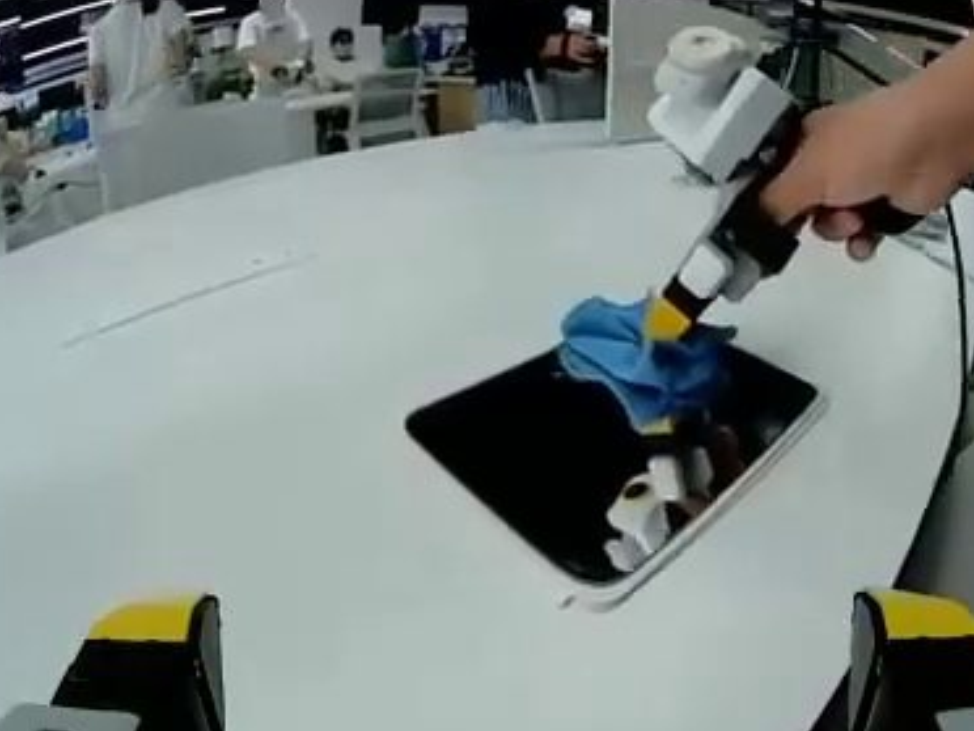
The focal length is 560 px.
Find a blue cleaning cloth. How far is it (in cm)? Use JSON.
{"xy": [661, 381], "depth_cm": 33.1}
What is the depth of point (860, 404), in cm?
35.1
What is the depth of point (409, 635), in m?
0.215
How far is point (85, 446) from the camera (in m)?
0.305
